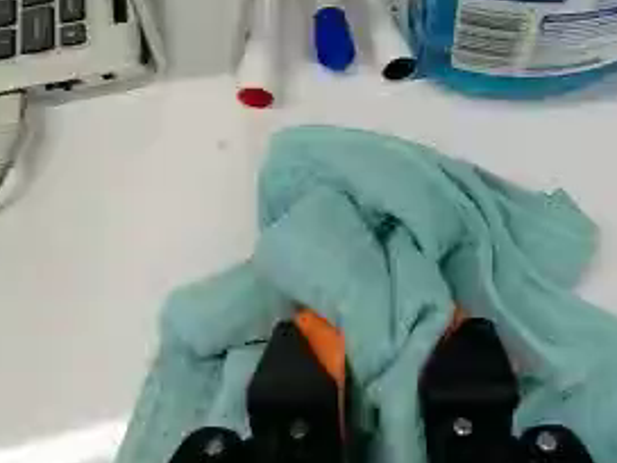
[request] How far back from the lens is the point at <94, 243>? I need it in cm. Answer in JSON.
[reply] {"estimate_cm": 24.2}
[request] Give me the difference in range between the point at <166, 148> and the point at <545, 205>, the first being farther. I need it in cm. Answer in JSON.
[reply] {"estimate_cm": 5.4}
[request] Which is the far one, the point at <386, 78> or the point at <157, 450>? Answer in JSON.
[reply] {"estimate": "point at <386, 78>"}
[request] How far is the point at <103, 85> to the point at <545, 205>? I need it in cm. Answer in JSON.
[reply] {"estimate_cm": 20.6}
[request] How far into the scene is the point at <384, 76>, counting from the camera? I need it in cm. Answer in JSON.
[reply] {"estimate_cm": 24.9}
[request] Quick one: depth of the point at <103, 85>? I need it in cm. Answer in JSON.
[reply] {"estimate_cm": 26.6}
